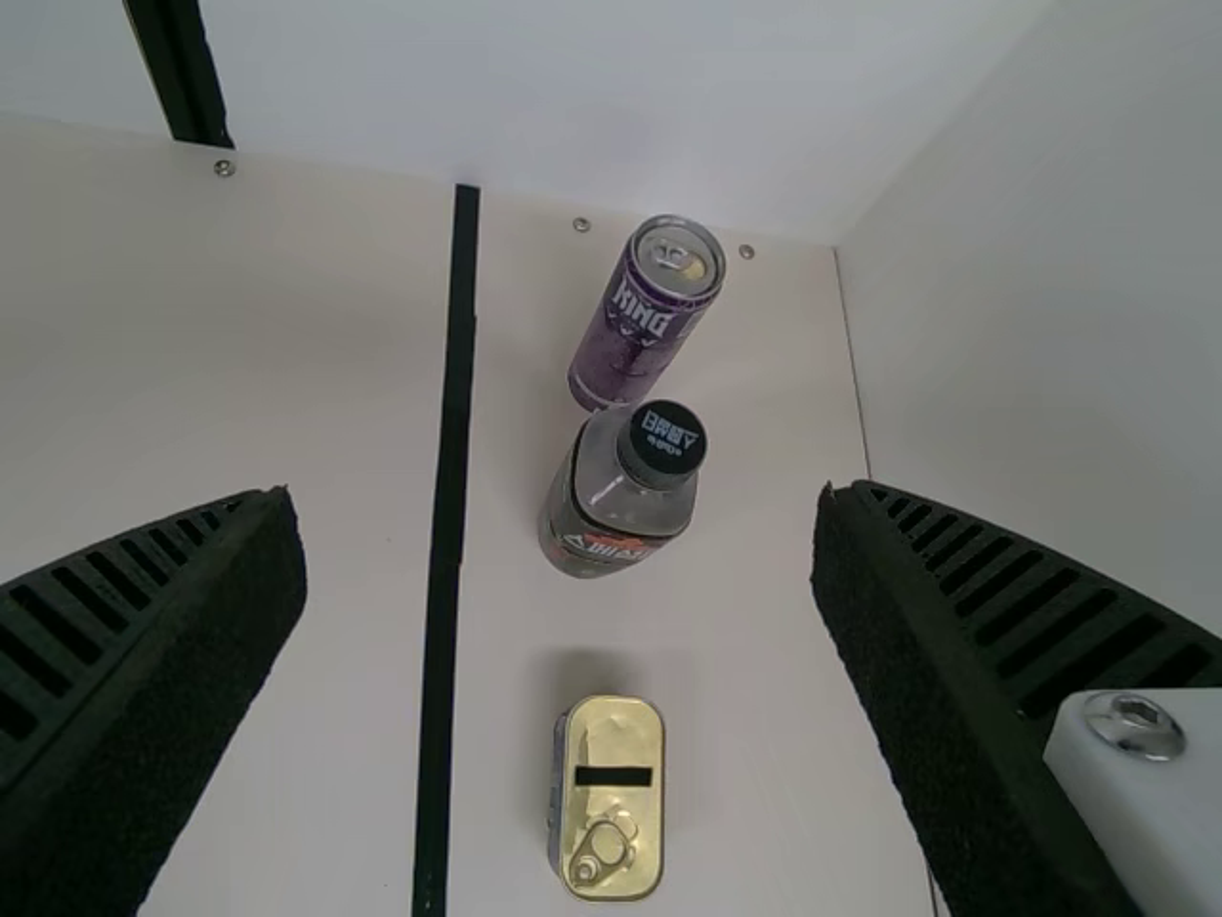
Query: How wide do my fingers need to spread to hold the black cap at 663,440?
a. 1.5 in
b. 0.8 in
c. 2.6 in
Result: a
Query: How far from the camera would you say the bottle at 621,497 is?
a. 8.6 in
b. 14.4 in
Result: b
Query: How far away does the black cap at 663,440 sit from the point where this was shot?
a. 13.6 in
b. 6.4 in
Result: a
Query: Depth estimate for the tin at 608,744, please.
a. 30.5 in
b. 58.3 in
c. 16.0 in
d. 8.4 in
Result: c
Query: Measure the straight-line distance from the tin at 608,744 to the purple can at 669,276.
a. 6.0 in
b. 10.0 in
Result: b
